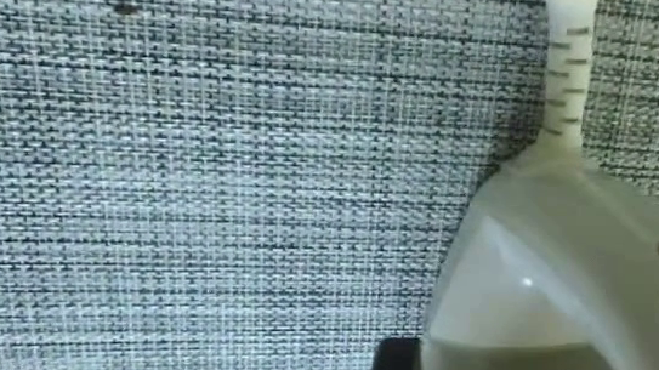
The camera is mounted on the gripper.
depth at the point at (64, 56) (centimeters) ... 23
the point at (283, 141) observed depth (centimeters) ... 24
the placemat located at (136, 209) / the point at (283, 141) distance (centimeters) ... 4
